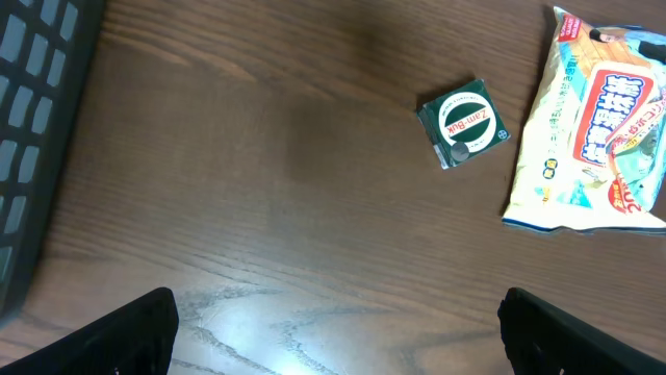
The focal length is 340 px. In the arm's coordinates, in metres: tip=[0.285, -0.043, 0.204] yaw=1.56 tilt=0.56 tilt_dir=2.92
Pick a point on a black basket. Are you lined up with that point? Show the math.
Black basket: at (49, 27)
Spot straight below the gripper: (303, 247)
Error right in the picture ≈ -0.179 m
Error up in the picture ≈ 0.153 m
Picture right, in the arm's axes = (cos(yaw), sin(yaw)) = (cos(1.56), sin(1.56)) = (0.011, 1.000)
Picture up, in the arm's axes = (-sin(yaw), cos(yaw)) = (-1.000, 0.011)
Move = error right · picture right + error up · picture up = -0.179 · (0.011, 1.000) + 0.153 · (-1.000, 0.011) = (-0.155, -0.177) m
New position = tip + move = (0.285, -0.043) + (-0.155, -0.177) = (0.130, -0.220) m
Length of the move = √((-0.155)² + (-0.177)²) = 0.235 m
Lined up (within 0.02 m)? 0.235 ≥ 0.02, so no
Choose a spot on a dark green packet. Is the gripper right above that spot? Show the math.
Dark green packet: at (459, 118)
Spot straight below the gripper: (303, 247)
Error right in the picture ≈ 0.136 m
Error up in the picture ≈ 0.116 m
Picture right, in the arm's axes = (cos(yaw), sin(yaw)) = (cos(1.56), sin(1.56)) = (0.011, 1.000)
Picture up, in the arm's axes = (-sin(yaw), cos(yaw)) = (-1.000, 0.011)
Move = error right · picture right + error up · picture up = 0.136 · (0.011, 1.000) + 0.116 · (-1.000, 0.011) = (-0.115, 0.137) m
New position = tip + move = (0.285, -0.043) + (-0.115, 0.137) = (0.170, 0.094) m
Length of the move = √((-0.115)² + 0.137²) = 0.179 m
Lined up (within 0.02 m)? 0.179 ≥ 0.02, so no
